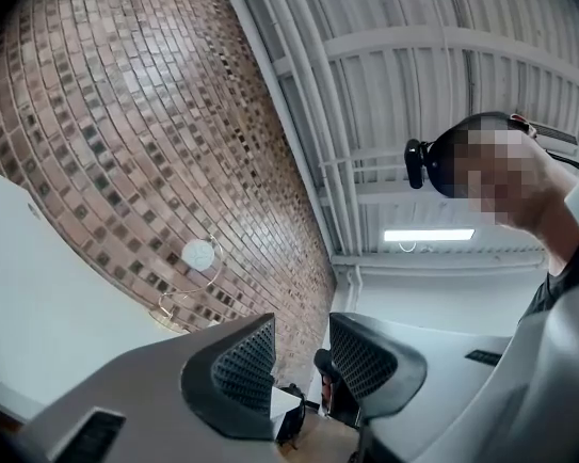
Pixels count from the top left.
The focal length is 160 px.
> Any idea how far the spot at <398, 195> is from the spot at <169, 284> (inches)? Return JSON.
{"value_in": 94.0}
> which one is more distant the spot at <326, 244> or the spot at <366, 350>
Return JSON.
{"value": "spot at <326, 244>"}
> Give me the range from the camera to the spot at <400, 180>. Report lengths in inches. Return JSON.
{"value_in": 73.0}
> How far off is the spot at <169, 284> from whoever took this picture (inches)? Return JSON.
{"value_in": 23.8}
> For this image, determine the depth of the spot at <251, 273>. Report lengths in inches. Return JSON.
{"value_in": 42.1}
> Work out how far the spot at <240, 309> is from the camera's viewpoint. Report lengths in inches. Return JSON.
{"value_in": 38.2}
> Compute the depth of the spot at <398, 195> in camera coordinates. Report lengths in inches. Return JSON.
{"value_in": 70.8}
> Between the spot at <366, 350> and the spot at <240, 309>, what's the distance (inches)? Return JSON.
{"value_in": 42.2}
